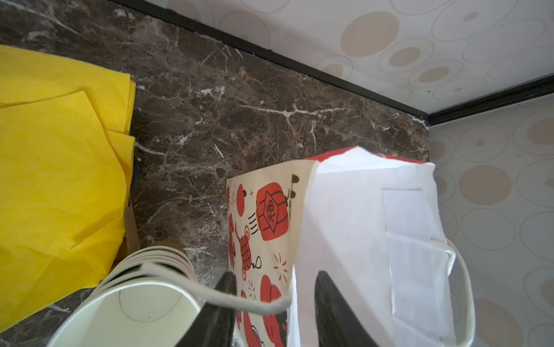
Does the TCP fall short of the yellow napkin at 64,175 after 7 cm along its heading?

Yep.

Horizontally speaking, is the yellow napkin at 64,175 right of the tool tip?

Nope.

